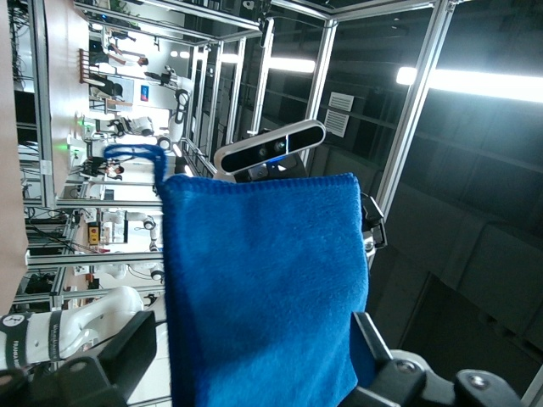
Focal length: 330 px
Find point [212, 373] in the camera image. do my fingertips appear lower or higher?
Higher.
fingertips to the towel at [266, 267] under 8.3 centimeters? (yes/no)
Yes.
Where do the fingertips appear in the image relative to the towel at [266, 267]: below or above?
Below.
